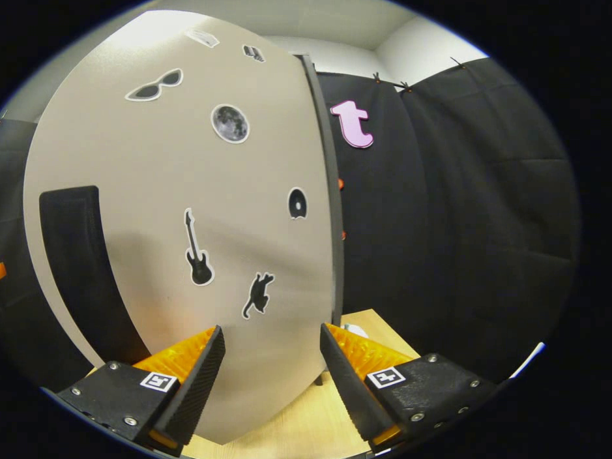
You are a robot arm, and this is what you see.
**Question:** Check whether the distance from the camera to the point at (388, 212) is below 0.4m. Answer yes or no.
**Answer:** No.

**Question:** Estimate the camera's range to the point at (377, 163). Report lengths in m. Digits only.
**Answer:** 0.938

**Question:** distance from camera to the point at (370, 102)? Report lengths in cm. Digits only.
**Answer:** 90.5

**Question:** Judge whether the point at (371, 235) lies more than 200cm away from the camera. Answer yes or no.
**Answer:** No.

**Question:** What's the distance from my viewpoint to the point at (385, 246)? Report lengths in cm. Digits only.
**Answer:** 98.9

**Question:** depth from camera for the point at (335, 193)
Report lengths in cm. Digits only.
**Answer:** 36.1

